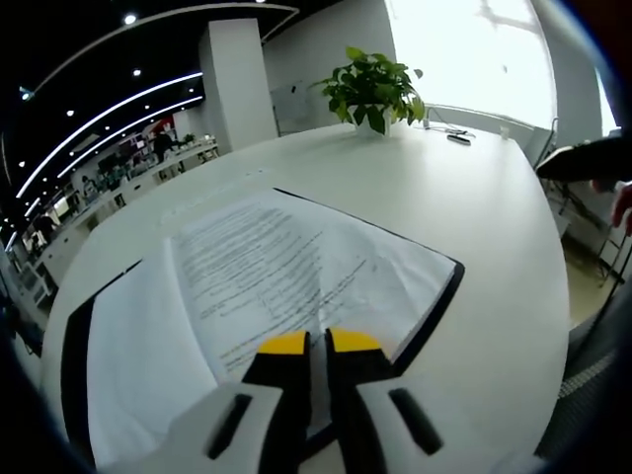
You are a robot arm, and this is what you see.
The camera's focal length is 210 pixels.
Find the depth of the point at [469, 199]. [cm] approx. 24.8 centimetres
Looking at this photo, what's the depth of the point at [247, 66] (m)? approx. 1.958 metres
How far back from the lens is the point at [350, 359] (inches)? approx. 2.9 inches
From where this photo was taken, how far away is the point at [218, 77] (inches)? approx. 70.9 inches
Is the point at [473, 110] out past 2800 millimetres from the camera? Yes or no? no
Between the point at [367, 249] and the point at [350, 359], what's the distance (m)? approx. 0.112 metres
